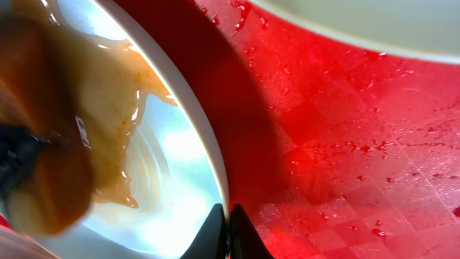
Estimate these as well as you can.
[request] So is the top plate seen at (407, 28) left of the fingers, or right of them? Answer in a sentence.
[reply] I'm going with right.
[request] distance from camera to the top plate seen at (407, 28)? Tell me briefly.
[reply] Close to 5.7 centimeters.
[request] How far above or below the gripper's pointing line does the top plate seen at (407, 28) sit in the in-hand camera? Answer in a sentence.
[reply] It's 7.0 centimeters up.
